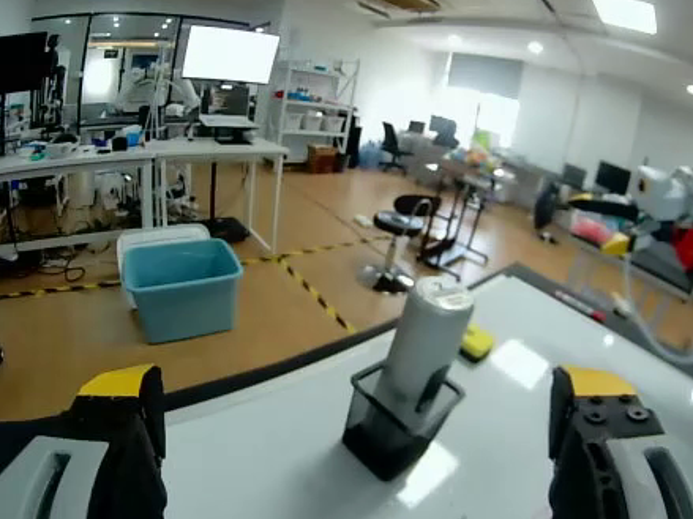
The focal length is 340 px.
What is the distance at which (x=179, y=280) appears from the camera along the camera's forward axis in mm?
1560

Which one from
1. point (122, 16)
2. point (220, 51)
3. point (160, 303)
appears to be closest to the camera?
point (160, 303)

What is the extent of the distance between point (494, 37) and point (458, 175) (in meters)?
3.165

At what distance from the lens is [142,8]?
11.154ft

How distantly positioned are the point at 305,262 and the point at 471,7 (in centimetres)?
360.5

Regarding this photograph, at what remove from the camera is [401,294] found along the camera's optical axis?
2.139 meters

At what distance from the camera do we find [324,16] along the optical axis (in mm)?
4066

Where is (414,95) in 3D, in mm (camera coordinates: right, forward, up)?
(1247, 5574, 3028)

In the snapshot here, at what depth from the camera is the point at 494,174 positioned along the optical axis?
90.75 inches

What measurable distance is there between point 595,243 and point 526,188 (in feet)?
13.685

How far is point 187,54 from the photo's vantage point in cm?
159.0

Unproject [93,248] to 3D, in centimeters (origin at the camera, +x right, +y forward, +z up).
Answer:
(-177.0, 185.5, 2.9)

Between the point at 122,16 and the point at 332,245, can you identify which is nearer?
the point at 332,245

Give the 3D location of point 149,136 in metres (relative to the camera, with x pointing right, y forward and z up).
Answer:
(-1.612, 2.231, 0.950)

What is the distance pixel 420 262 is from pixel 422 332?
2.479 metres

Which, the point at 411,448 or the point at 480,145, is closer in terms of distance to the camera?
the point at 411,448

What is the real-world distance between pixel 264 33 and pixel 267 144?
30.17 inches

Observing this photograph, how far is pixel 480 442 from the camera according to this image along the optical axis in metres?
0.324

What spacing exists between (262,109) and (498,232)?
375.4 cm

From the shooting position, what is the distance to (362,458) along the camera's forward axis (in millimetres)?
288

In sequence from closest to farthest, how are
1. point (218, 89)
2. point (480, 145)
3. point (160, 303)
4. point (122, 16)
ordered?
point (160, 303) < point (218, 89) < point (480, 145) < point (122, 16)

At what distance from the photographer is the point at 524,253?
333.8 centimetres

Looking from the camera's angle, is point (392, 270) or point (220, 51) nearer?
point (220, 51)
